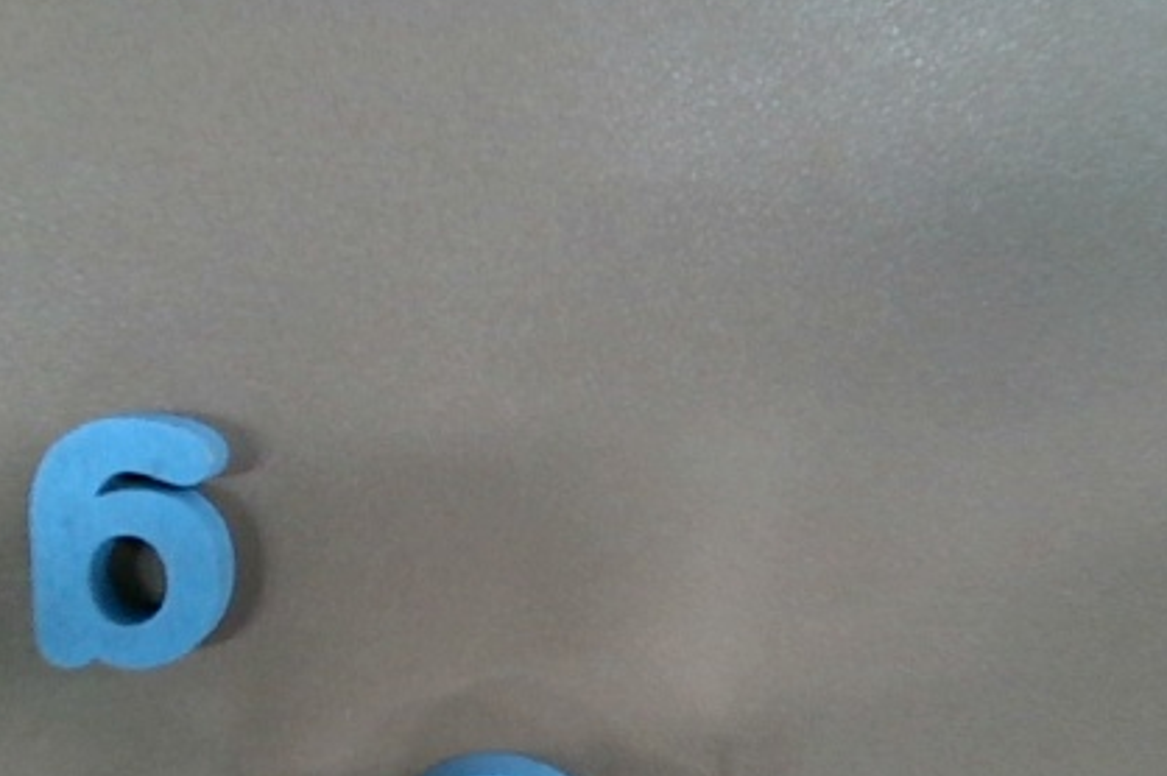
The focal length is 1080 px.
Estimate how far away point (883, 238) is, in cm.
14.5
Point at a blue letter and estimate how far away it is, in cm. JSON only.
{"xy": [101, 481], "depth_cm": 13.5}
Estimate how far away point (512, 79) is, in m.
0.139
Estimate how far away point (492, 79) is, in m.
0.139
